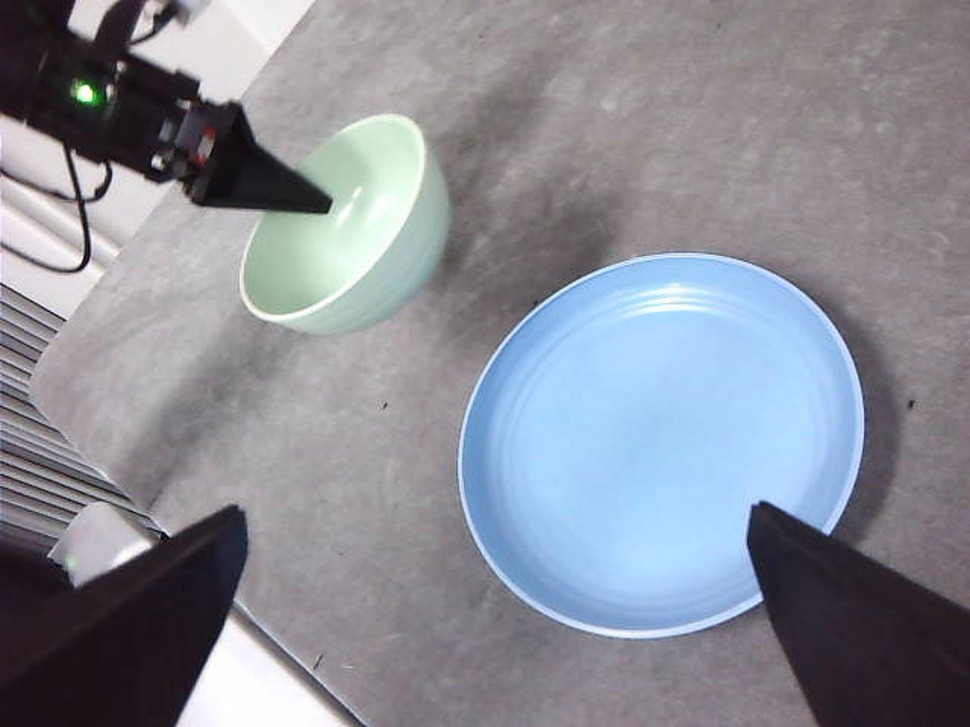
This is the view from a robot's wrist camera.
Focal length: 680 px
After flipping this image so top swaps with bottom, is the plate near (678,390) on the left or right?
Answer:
right
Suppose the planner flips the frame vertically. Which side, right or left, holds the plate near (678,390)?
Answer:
right
